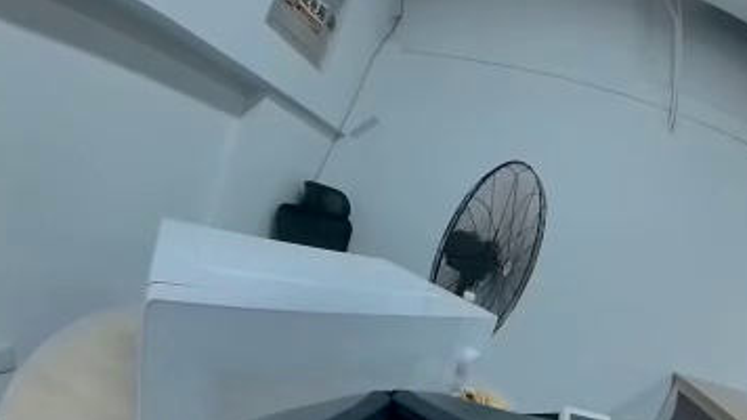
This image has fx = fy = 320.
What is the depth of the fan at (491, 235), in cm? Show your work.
Real size ≈ 36.7 cm
Endpoints: (453, 216), (536, 258)
Size in the image = sqrt((536 - 453)^2 + (258 - 216)^2) = 93 px
Depth = focal length * real size / size in the image = 320 * 36.7 / 93 = 126.3 cm
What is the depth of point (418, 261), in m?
1.75
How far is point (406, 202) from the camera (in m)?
1.77
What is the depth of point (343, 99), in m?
1.67
